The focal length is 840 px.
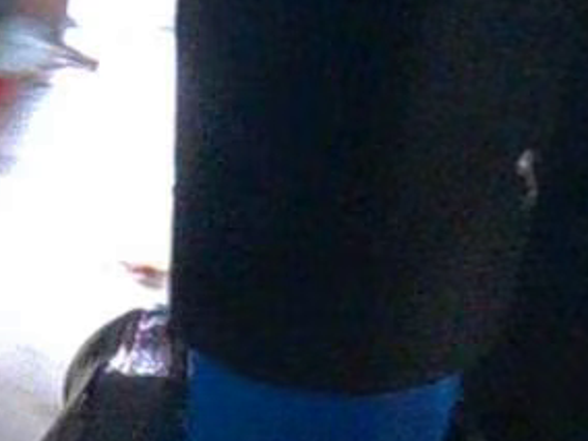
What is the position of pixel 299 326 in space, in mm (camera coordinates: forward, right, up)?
(57, 0, -7)

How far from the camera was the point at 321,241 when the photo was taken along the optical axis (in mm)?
55

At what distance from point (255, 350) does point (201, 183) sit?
1.2 cm

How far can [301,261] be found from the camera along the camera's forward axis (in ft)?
0.18

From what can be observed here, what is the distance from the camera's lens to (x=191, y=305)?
6.0 cm

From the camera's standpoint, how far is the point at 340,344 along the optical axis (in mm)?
57

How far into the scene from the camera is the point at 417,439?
6.3 cm

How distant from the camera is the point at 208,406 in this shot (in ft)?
0.20

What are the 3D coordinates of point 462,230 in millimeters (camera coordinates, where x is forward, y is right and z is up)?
(57, 11, -1)

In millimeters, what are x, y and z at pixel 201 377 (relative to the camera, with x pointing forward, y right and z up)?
(62, -7, -12)

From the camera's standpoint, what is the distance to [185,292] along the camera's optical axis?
0.06 meters

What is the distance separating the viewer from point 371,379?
5.8 cm

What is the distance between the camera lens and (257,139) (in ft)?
0.18
